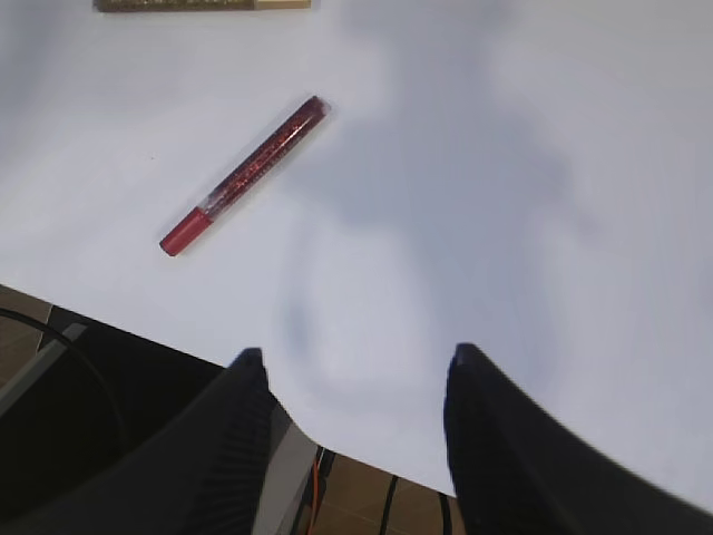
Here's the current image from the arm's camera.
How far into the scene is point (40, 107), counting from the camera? 340 millimeters
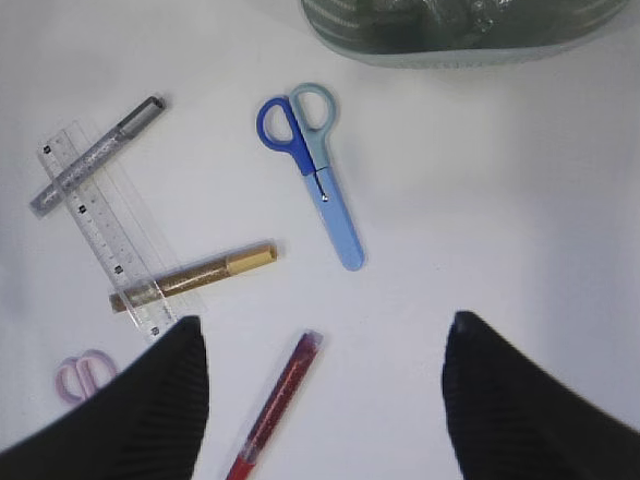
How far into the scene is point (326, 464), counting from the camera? 374 millimeters
